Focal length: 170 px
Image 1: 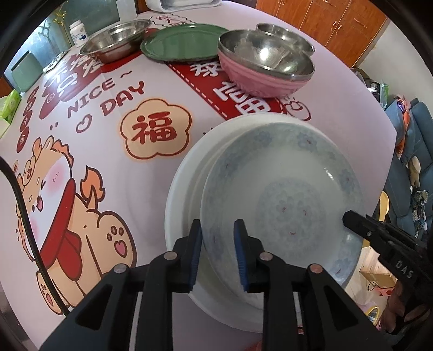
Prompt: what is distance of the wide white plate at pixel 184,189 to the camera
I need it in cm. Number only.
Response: 13.5

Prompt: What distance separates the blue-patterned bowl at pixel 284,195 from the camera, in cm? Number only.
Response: 14.9

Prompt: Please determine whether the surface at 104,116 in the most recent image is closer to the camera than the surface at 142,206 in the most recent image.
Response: No.

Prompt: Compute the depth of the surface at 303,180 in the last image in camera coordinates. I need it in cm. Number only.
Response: 15.5

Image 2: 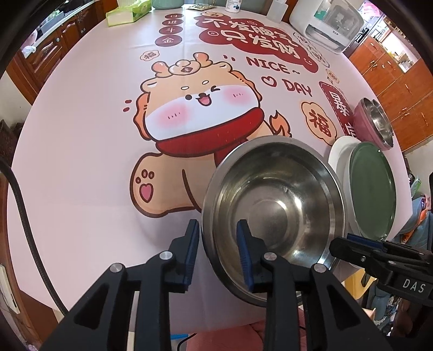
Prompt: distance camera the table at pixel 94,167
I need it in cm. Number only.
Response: 15.4

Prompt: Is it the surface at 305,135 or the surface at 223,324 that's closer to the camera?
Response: surface at 223,324

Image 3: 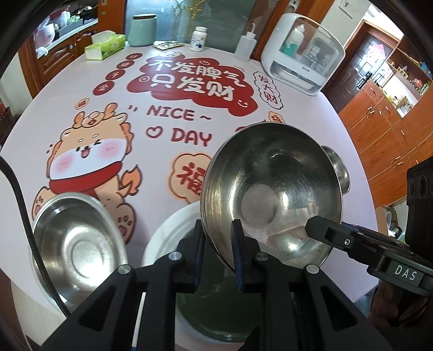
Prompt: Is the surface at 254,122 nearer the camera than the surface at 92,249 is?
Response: No.

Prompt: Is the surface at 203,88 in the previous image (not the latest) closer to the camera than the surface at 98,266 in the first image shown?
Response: No.

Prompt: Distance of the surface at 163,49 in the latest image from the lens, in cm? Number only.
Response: 42.4

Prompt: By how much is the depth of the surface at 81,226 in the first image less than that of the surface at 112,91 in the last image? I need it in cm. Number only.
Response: 15.6

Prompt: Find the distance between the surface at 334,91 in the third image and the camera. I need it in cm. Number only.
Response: 210.2

